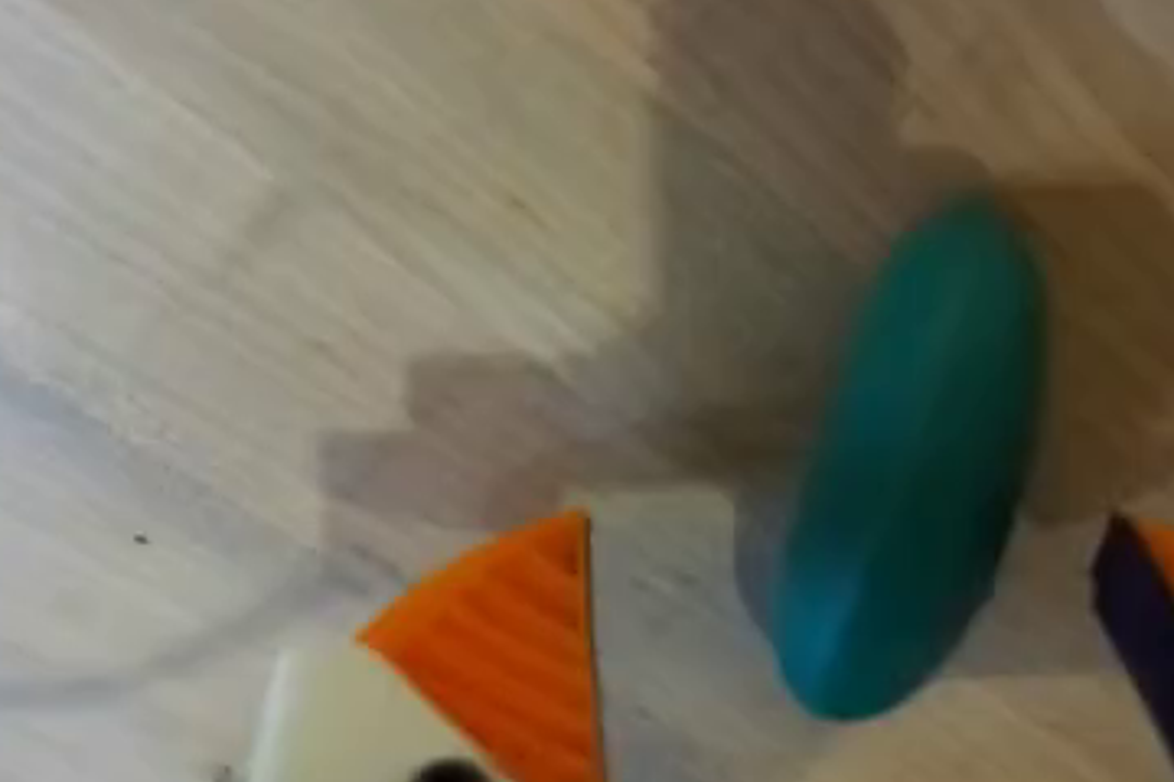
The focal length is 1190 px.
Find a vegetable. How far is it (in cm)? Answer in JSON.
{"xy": [918, 451], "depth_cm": 16.9}
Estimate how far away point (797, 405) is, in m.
0.197
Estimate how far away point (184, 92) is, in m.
0.165
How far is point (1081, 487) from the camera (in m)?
0.208
